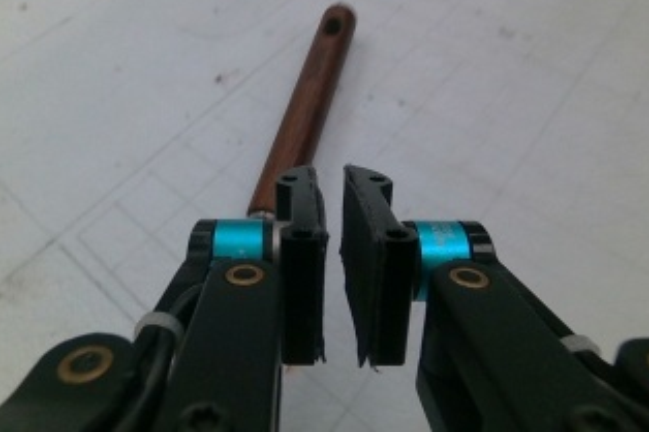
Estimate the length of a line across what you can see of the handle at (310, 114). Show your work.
True size ≈ 1.7 cm
Edges: (287, 105), (323, 119)
Apparent size = √((323 − 287)² + (119 − 105)²) = 39 px
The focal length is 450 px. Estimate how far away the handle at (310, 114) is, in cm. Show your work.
Depth = focal length × true size ÷ apparent size = 450 × 1.7 ÷ 39 = 19.6 cm
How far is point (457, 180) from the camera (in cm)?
17.5
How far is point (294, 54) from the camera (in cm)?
22.8
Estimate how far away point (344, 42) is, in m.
0.21
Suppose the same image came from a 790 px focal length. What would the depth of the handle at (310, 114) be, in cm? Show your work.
Depth = focal length × true size ÷ apparent size = 790 × 1.7 ÷ 39 = 34.4 cm
